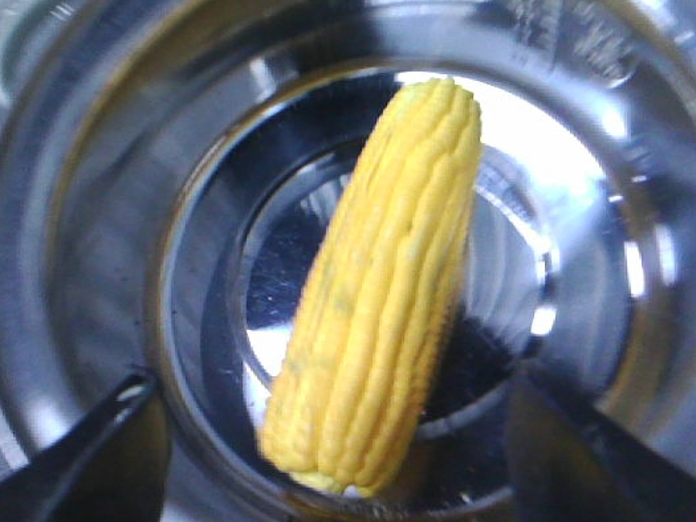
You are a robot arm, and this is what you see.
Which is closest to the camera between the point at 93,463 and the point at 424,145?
point at 93,463
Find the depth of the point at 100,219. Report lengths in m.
0.230
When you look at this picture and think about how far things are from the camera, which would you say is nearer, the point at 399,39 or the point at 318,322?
point at 318,322
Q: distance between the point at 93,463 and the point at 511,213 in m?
0.232
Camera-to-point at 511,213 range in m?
0.287
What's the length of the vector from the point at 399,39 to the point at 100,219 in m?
0.139
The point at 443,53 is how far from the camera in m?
0.266
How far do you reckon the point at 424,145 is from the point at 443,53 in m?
0.062
